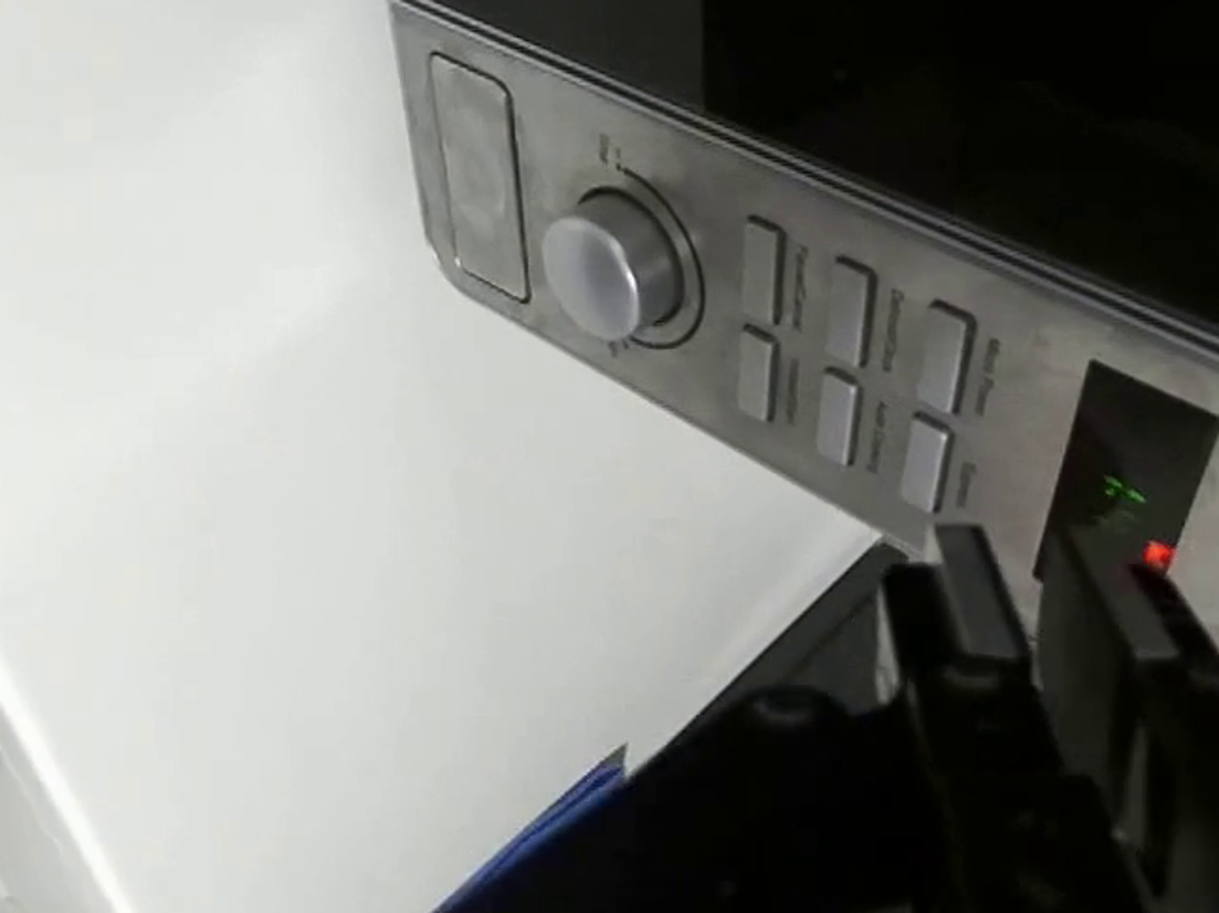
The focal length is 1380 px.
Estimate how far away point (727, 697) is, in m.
0.631
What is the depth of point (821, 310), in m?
0.259
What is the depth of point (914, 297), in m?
0.241
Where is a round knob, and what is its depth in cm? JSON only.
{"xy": [616, 268], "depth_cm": 27.5}
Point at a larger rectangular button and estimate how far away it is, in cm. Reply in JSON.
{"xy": [474, 180], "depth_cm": 30.9}
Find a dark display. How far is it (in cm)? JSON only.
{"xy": [1136, 449], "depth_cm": 22.7}
